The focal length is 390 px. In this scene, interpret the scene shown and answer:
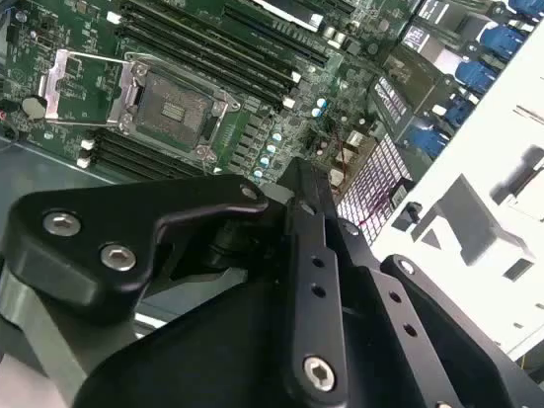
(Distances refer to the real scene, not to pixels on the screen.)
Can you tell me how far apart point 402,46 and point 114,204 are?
277 millimetres

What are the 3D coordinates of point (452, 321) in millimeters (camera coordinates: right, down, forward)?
(46, 30, 98)

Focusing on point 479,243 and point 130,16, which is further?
point 130,16

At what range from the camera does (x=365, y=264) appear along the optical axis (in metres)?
0.109

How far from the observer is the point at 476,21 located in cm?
29.3

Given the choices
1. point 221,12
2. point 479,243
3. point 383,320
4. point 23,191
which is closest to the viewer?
point 383,320

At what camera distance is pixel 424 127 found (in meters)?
0.226

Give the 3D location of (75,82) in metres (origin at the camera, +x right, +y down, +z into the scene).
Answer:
(-0.170, -0.105, 0.338)

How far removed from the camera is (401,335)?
0.257 feet

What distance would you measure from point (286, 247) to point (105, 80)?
0.994ft

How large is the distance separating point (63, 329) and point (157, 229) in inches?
1.00

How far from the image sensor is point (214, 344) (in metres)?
0.069

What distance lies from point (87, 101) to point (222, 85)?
0.403 ft

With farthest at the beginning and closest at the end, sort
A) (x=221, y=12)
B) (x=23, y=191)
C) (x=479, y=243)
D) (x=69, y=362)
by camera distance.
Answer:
(x=23, y=191)
(x=221, y=12)
(x=479, y=243)
(x=69, y=362)

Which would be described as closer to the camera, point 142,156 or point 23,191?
point 23,191

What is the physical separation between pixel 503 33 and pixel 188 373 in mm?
214

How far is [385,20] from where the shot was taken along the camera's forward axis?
0.974ft

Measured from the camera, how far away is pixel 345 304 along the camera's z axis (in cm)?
10.2

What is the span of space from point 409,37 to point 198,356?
1.018 ft

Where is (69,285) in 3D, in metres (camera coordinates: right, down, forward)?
(-0.034, 0.014, 0.066)

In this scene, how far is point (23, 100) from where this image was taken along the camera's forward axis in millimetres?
343

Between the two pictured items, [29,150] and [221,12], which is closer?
[221,12]

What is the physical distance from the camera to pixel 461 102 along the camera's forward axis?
214 millimetres
